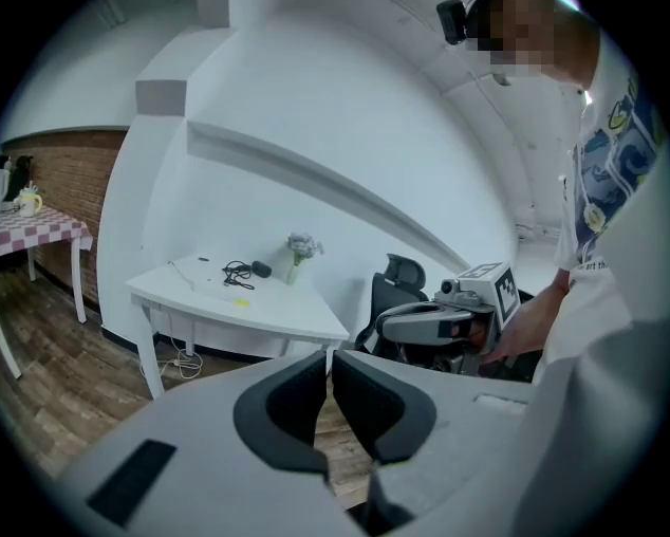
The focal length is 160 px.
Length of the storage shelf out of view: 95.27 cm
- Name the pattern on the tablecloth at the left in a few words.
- Pink and white checks
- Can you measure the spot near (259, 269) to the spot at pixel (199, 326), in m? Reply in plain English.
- Best guess: 0.692 m.
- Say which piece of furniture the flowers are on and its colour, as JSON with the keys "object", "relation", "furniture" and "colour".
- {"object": "flowers", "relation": "on", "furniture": "table", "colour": "white"}
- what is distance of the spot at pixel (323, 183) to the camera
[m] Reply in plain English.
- Approximately 1.076 m.
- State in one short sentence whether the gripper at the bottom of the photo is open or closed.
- The gripper is partly open, with a gap between its jaws.
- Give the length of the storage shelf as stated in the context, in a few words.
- 95.27 cm
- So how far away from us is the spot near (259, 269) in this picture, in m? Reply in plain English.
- Looks like 0.915 m.
